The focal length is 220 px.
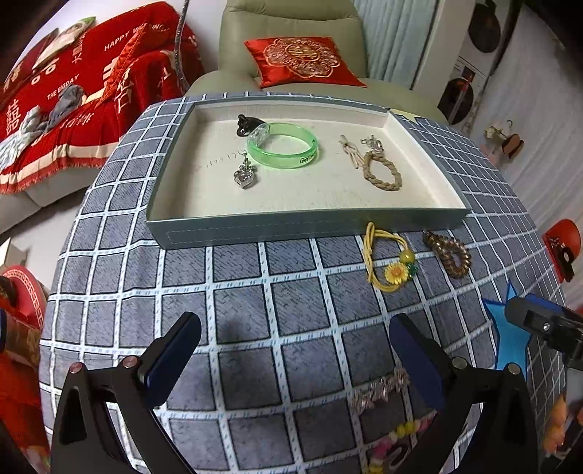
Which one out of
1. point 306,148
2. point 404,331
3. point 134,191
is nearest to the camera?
point 404,331

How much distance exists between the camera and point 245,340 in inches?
5.05

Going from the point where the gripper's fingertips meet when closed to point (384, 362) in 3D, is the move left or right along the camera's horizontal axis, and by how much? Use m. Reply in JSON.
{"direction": "right", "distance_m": 0.061}

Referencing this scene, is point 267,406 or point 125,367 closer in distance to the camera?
point 125,367

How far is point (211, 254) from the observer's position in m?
0.157

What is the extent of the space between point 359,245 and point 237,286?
9.9 cm

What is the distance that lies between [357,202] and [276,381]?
161 millimetres

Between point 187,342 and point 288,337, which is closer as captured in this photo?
point 187,342

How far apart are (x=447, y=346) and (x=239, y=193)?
216mm

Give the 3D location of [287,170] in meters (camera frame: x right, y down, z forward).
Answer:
(-0.006, -0.077, 0.209)

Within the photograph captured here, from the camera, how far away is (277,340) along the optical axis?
0.428ft

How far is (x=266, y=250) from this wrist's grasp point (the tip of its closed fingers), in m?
0.052

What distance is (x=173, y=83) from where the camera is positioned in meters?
0.525

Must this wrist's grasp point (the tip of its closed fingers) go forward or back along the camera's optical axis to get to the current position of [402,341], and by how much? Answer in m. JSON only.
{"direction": "back", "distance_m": 0.039}

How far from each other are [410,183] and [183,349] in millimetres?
265

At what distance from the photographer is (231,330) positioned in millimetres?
131

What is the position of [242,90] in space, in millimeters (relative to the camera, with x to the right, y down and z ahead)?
(-146, -448, 509)

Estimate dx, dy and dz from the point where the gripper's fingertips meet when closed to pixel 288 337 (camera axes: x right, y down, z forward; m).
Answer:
(-0.003, 0.020, 0.002)

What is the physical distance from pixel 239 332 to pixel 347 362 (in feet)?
0.232

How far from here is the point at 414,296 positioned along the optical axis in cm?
15.6

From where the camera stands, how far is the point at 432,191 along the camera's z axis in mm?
228

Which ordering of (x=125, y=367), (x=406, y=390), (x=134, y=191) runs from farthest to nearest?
1. (x=134, y=191)
2. (x=406, y=390)
3. (x=125, y=367)

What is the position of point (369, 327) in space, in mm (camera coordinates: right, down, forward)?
(51, 53, 141)

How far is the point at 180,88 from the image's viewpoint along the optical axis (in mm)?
555

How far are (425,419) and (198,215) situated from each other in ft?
0.775

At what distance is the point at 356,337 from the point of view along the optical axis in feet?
0.446

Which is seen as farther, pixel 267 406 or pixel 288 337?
pixel 288 337
